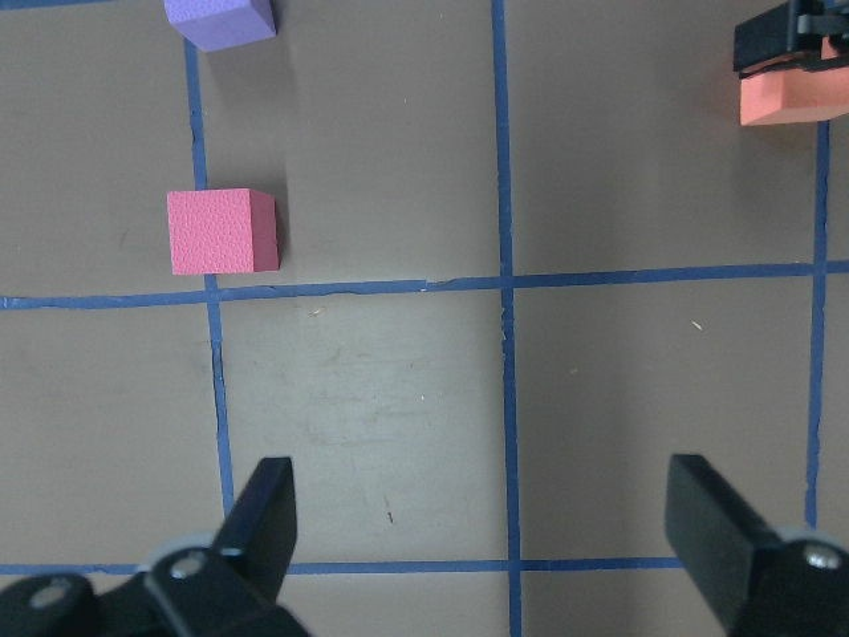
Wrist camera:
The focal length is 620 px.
If a robot wrongly reported which side of the orange block at pixel 779,96 the purple block at pixel 216,25 is on, what did it report, left or right? -> right
If a scanner swept across the photo starting from its left edge, which would it reach first, the pinkish-red block at pixel 222,231 or the orange block at pixel 779,96? -> the pinkish-red block
In the camera view, is neither 'the gripper is right of the pinkish-red block at pixel 222,231' nor 'the pinkish-red block at pixel 222,231 is left of the gripper' false? -> yes
Would you disagree or agree with calling it a mistake to say the purple block at pixel 216,25 is right of the gripper from the camera's view? -> agree
